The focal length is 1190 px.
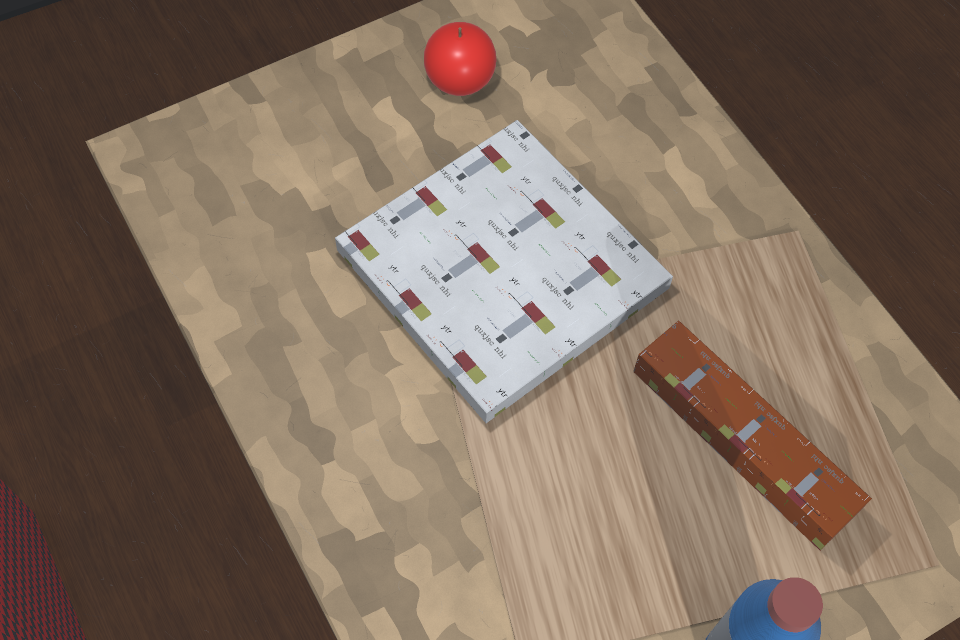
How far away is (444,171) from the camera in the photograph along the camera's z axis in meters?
1.020

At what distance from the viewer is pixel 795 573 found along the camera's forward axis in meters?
0.886

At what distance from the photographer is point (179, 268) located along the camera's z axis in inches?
39.40

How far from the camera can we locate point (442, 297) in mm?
964

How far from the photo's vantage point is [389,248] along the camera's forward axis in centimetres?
98.4

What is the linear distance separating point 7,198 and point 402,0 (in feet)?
2.358

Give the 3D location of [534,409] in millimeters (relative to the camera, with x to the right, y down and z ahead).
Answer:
(43, 71, 944)

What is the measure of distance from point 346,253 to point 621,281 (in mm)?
228

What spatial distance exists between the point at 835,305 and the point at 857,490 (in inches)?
7.06

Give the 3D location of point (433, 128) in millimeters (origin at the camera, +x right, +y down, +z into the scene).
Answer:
(-42, -172, 1071)

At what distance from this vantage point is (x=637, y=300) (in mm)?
965

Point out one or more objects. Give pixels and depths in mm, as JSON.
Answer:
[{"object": "box", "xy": [502, 268], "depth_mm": 977}]

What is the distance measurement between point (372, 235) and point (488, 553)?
281mm

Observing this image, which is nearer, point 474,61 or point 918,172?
point 474,61

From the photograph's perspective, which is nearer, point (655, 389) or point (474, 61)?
point (655, 389)

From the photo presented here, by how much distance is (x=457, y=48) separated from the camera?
1.038m

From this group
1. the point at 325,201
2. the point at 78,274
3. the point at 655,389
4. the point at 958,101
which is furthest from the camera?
the point at 958,101

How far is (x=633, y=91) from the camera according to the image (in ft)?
3.587
